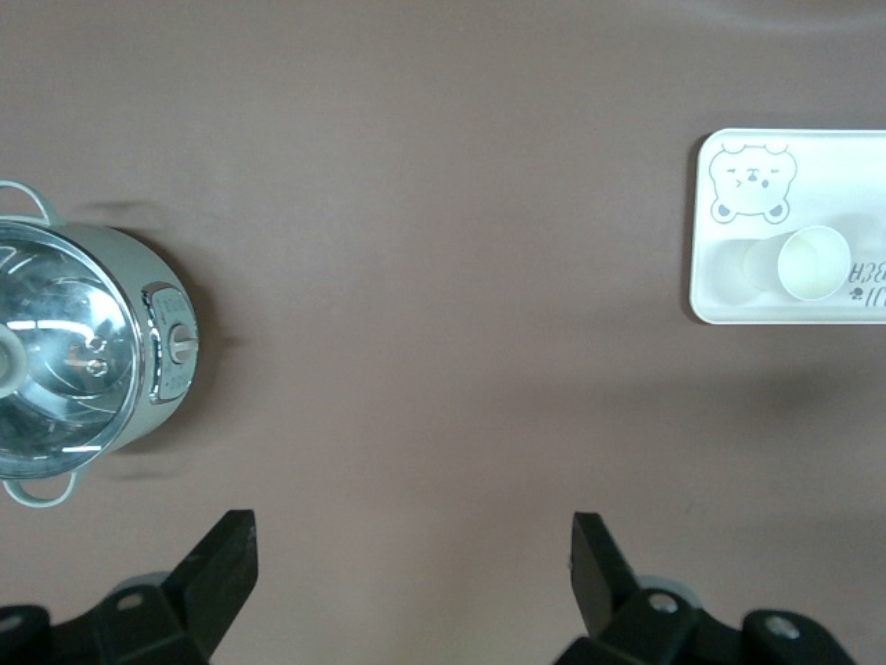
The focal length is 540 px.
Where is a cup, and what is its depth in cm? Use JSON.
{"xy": [805, 263], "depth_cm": 54.1}
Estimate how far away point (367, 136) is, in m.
0.598
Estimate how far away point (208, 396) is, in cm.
63.1
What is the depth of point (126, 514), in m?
0.647
